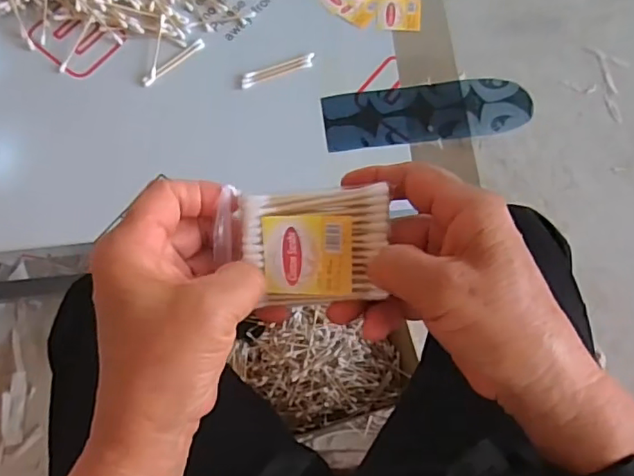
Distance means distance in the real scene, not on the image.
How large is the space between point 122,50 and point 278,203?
14.75 inches

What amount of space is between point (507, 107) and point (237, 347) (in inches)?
21.92

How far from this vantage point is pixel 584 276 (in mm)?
925

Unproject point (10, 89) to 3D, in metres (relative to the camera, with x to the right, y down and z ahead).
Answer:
(-0.300, -0.145, 0.541)

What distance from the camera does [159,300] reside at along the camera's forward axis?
8.97 inches

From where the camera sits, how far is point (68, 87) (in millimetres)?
545

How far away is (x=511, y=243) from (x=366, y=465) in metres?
0.247

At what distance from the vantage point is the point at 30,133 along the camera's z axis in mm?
532

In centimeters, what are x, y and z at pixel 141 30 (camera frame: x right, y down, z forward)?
(-17.8, -21.1, 55.7)

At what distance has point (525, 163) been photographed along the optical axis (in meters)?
0.990

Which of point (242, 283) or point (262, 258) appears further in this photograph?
point (262, 258)

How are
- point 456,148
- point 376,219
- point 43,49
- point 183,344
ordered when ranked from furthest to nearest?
point 43,49 > point 456,148 > point 376,219 > point 183,344

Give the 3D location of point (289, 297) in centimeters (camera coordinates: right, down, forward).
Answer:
(-1.3, 3.0, 27.7)

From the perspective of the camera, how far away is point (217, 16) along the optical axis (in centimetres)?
56.2

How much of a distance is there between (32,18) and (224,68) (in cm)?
21.1

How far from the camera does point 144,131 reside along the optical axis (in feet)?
1.756

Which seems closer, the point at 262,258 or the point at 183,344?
the point at 183,344

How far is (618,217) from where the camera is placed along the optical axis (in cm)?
94.1

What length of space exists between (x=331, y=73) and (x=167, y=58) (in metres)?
0.164

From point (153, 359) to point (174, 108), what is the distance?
37.0 cm

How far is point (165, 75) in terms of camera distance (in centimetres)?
54.4

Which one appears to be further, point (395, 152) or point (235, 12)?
point (235, 12)

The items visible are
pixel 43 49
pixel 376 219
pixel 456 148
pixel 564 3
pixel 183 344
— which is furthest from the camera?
pixel 564 3
